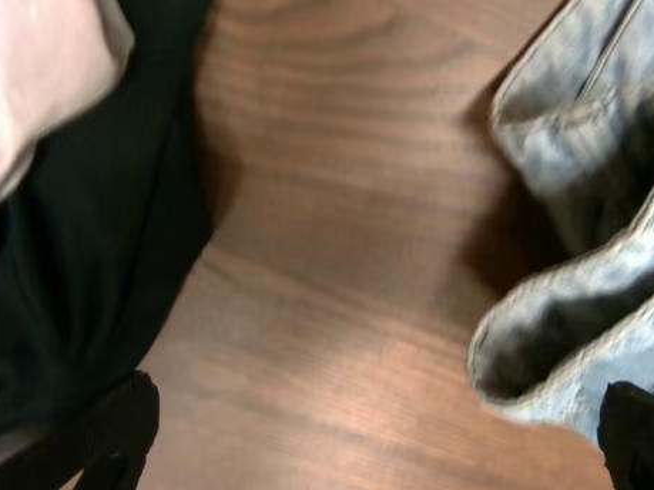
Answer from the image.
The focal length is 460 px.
Input: Along the gripper's pointing direction, how far is the fingertip plane from the black garment at pixel (100, 227)?
Output: 90 mm
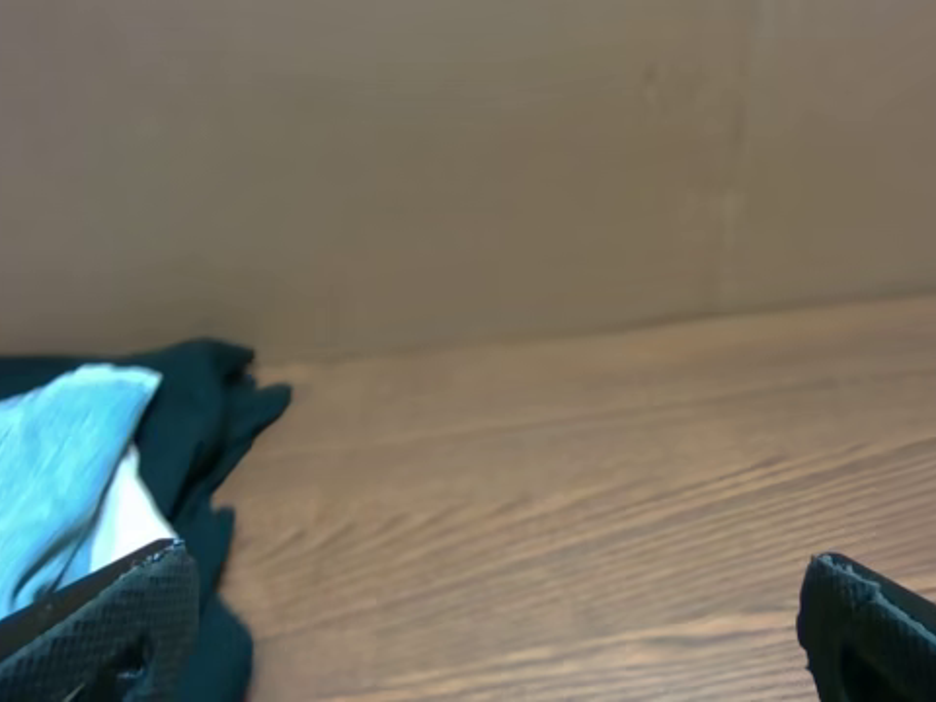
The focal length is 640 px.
Input: Along the gripper's pointing direction, how far is the fingertip plane from the black garment at pixel (209, 412)?
Output: 316 mm
